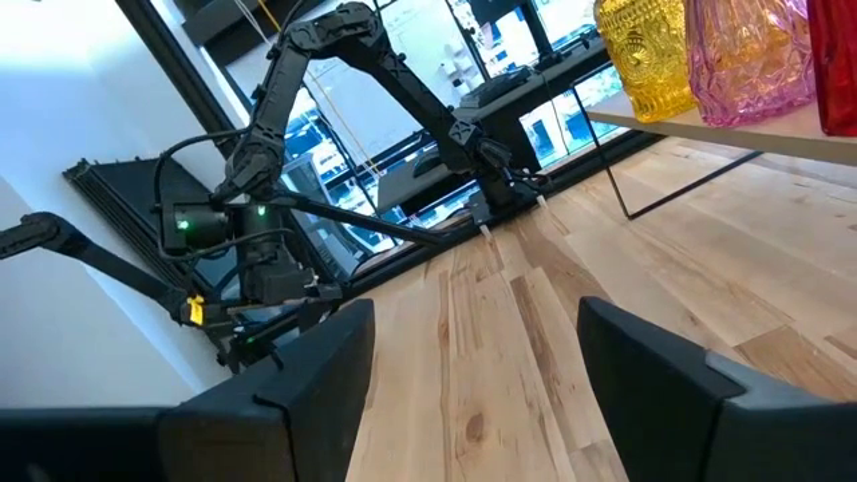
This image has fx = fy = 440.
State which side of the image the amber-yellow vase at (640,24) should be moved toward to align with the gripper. left
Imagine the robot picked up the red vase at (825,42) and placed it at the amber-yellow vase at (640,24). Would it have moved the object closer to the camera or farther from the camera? farther
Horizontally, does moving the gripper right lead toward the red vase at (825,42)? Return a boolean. true
